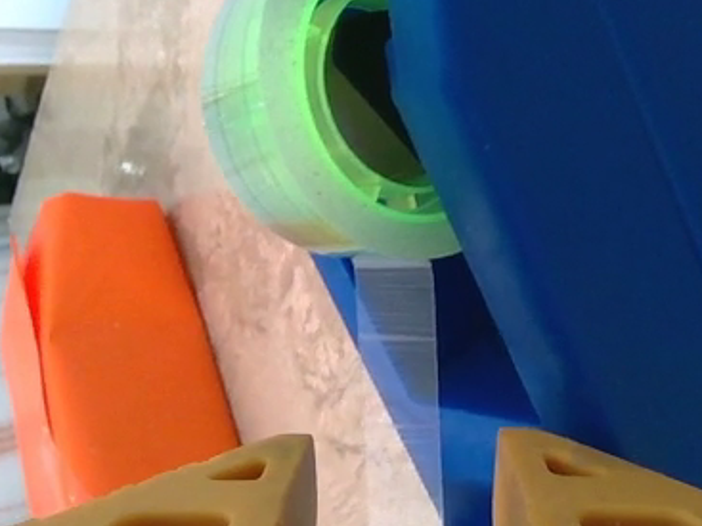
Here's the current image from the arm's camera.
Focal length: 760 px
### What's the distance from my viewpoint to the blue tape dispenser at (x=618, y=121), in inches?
Roughly 3.4 inches from the viewpoint.

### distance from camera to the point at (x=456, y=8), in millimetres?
Depth: 78 millimetres.

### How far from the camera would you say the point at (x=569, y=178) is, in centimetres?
8.4 centimetres, roughly.

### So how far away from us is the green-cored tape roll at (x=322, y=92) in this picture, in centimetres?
I'd estimate 8.6 centimetres.

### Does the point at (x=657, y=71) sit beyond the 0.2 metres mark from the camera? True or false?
false

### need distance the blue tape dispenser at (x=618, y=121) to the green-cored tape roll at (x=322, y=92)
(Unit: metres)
They're about 0.035 metres apart.

